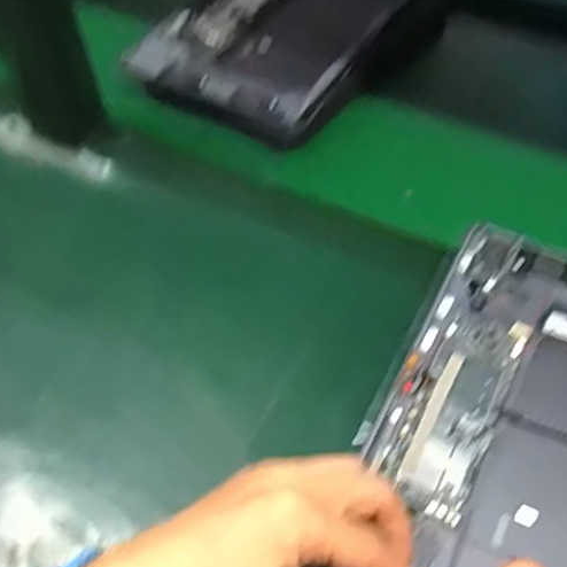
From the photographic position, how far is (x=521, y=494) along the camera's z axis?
319 millimetres

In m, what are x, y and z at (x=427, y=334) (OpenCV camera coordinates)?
(0.083, 0.030, 0.377)

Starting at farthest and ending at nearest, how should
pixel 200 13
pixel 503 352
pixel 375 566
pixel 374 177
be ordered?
pixel 200 13, pixel 374 177, pixel 503 352, pixel 375 566

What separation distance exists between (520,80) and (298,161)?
0.324 m

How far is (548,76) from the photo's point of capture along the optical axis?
70.7 centimetres

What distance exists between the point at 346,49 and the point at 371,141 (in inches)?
3.83

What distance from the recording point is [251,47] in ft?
1.916

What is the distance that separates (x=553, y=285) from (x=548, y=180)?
0.540ft

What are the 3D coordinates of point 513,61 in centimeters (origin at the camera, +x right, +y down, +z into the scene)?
(23.9, -22.9, 69.4)

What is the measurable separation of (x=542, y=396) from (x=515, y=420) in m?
0.022

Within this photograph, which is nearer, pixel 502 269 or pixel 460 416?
pixel 460 416

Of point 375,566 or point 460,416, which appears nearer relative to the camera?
point 375,566

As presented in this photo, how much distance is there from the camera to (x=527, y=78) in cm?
70.5

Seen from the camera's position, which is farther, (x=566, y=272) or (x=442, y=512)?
(x=566, y=272)

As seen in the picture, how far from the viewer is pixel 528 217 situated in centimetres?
52.2

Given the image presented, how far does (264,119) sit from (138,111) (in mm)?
102

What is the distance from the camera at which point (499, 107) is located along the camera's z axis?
28.38 inches

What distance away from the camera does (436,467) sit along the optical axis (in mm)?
329

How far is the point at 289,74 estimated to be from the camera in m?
0.549

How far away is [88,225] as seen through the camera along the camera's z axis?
485 millimetres

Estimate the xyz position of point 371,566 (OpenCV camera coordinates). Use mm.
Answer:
(36, 116, 263)

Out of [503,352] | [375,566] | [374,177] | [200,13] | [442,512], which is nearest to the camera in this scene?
[375,566]

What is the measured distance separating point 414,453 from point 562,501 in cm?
7.7
